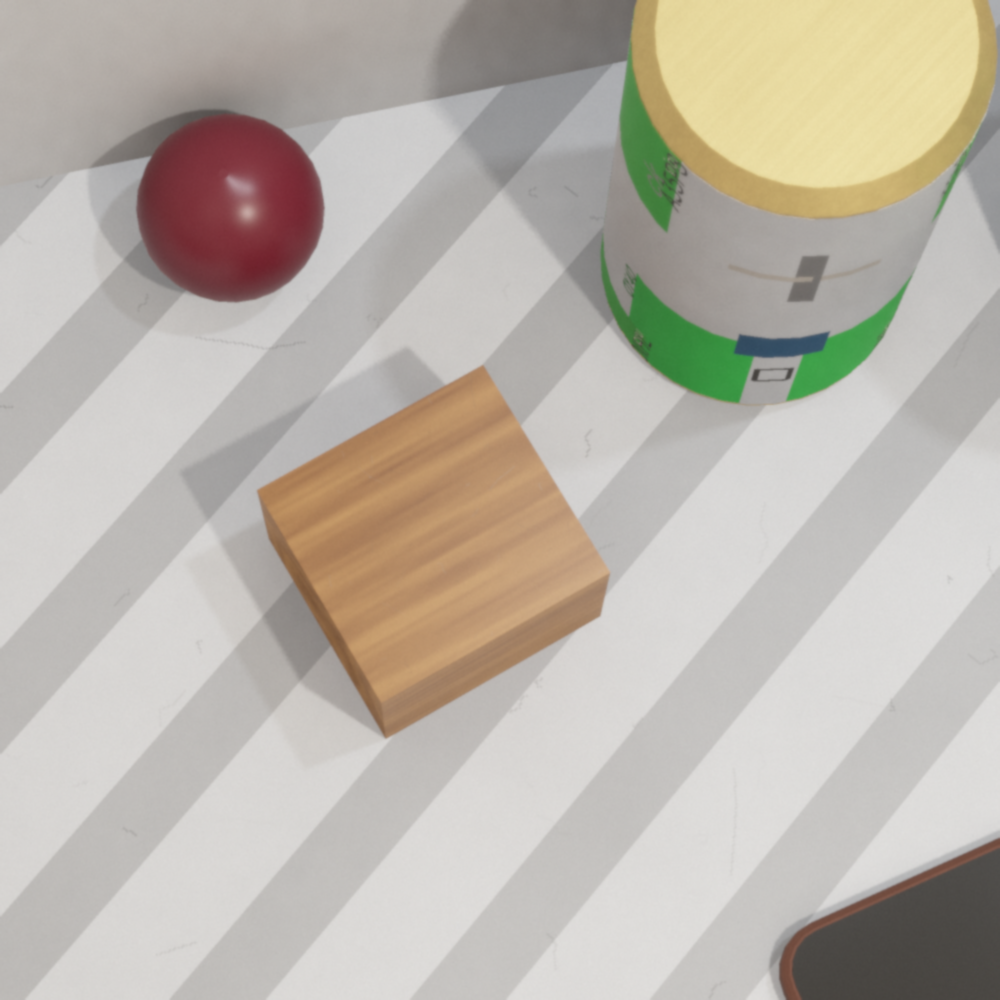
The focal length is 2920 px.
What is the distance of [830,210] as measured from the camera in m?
0.52

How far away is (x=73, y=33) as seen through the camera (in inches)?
22.67

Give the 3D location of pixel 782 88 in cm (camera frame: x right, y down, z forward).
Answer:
(5.0, -7.3, 51.8)

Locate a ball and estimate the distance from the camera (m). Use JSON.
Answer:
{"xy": [230, 208], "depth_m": 0.599}

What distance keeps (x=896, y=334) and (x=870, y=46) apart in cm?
12.5

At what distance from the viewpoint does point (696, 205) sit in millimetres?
531

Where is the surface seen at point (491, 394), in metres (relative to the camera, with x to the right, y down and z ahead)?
(-0.002, -0.021, 0.589)

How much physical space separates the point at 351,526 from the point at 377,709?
0.04 meters

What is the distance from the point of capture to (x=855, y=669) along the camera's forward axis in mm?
615

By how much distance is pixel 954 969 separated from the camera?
0.59 m

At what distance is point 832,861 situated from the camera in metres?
0.60

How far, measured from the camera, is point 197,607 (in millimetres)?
617

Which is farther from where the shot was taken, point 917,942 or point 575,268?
point 575,268

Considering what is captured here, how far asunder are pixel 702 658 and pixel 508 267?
96mm

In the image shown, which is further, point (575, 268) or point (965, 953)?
point (575, 268)

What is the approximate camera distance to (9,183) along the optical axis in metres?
0.64

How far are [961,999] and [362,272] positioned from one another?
20.0 cm

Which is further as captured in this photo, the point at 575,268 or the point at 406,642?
the point at 575,268

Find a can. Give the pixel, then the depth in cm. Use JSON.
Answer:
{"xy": [783, 180], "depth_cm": 51.3}
